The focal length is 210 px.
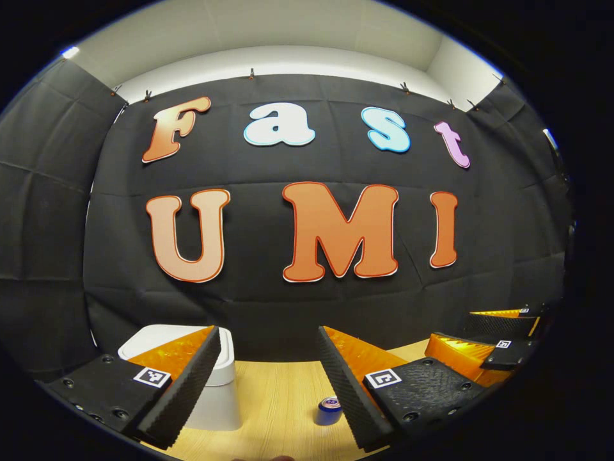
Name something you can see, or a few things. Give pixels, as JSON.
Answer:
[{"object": "white plastic garbage bin", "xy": [217, 397]}, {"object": "small blue metal pop can", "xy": [329, 410]}]

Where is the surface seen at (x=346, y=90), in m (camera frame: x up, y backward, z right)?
(0.683, -0.685, 0.212)

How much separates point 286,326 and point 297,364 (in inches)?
9.80

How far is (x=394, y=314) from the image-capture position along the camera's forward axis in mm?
651

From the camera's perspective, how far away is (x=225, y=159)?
1.999ft

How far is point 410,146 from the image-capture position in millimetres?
668

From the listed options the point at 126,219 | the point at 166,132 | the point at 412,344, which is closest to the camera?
the point at 126,219

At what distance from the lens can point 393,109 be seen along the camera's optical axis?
2.293ft

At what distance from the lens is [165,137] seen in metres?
0.602

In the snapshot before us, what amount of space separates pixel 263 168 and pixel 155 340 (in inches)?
24.18

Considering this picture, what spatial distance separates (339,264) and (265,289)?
0.790 ft

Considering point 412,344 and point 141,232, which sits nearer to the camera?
point 141,232

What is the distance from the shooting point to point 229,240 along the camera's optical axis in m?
0.577

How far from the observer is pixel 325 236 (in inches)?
23.57

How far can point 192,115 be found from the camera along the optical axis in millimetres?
625

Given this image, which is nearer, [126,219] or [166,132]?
[126,219]

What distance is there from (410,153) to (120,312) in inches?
51.53

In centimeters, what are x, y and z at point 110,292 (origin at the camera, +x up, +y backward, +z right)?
(-27.0, -46.1, -71.7)
